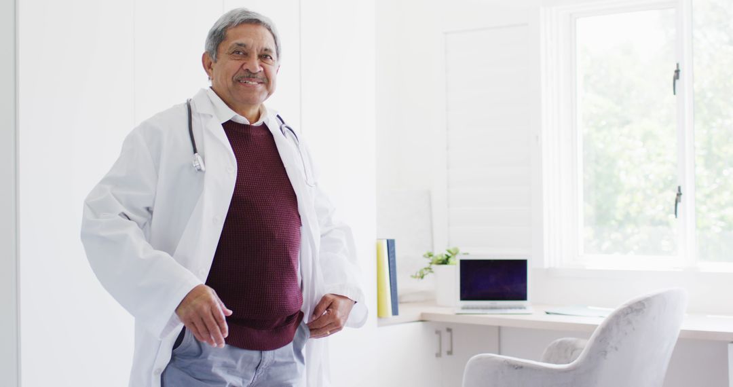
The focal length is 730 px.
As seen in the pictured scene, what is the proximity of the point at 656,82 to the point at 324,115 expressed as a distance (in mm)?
1494

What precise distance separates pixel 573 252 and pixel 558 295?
203 mm

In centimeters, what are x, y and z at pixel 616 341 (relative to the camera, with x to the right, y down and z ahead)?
(73, 43, 214)

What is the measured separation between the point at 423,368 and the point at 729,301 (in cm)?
122

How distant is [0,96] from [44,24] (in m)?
0.19

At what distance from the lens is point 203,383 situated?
1.33m

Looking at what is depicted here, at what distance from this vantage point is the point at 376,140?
11.2 ft

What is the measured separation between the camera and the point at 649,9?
123 inches

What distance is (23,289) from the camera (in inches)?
62.8

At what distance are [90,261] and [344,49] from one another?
61.8 inches

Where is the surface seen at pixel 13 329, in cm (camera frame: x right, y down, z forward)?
(-76, 29, 159)

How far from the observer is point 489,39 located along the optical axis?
330cm

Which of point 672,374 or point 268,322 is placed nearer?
point 268,322

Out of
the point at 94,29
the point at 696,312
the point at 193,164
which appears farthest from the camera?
the point at 696,312

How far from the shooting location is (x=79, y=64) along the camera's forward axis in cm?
173

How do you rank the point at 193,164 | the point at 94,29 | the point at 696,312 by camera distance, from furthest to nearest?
the point at 696,312 → the point at 94,29 → the point at 193,164

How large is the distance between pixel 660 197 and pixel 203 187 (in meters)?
2.31

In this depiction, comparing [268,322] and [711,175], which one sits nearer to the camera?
[268,322]

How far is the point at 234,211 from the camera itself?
1393 mm

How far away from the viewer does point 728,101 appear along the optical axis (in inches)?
116

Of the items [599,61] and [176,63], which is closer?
[176,63]

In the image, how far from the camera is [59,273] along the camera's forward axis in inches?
65.9

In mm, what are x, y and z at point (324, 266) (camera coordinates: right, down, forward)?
(-91, 159, 1601)
